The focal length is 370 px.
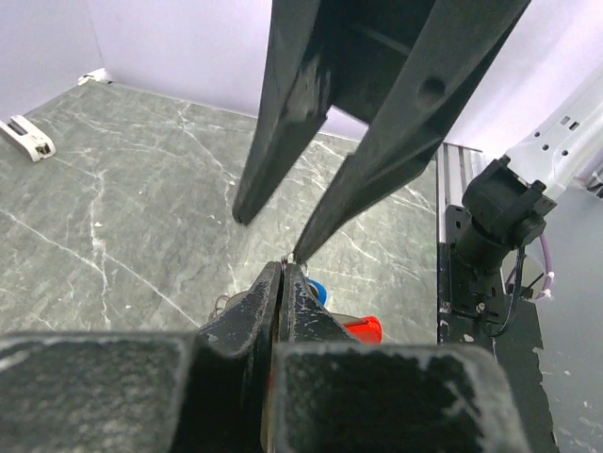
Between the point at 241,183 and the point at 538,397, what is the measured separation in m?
0.411

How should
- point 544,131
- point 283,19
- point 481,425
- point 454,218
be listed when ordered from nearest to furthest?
point 481,425 → point 283,19 → point 544,131 → point 454,218

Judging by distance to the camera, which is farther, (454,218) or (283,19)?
(454,218)

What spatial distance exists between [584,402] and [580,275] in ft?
0.650

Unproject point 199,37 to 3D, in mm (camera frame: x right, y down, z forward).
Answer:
(-191, -360, 689)

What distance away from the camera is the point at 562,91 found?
23.78 inches

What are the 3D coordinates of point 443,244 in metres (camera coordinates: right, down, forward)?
(0.203, 0.023, 0.524)

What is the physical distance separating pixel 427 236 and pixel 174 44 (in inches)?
23.29

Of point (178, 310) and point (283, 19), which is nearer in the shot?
point (283, 19)

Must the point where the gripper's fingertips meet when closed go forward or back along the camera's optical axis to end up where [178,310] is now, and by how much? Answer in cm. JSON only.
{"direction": "forward", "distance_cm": 26.2}

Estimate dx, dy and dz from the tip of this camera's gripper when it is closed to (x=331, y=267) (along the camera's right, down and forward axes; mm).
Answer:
(38, 31, 329)

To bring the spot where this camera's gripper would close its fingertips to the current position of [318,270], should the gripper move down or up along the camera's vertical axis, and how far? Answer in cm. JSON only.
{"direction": "down", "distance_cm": 3.4}

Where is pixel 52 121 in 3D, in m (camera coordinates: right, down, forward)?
(-0.428, -0.185, 0.629)

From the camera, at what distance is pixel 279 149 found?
147 millimetres

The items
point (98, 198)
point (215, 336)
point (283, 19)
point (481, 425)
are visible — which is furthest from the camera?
point (98, 198)

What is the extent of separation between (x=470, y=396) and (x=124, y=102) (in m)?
0.791

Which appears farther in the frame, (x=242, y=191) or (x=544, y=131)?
(x=544, y=131)

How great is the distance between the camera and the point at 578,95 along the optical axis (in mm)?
366

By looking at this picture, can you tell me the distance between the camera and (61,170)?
54.8 centimetres

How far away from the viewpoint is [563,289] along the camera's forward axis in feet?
1.622

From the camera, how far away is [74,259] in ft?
1.455

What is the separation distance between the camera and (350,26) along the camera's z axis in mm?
143

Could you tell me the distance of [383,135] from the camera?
12.3cm

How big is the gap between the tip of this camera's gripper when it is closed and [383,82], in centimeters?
8.9

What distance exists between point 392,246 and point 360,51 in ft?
1.285

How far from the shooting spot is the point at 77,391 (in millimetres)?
32

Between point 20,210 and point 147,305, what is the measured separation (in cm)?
24.0
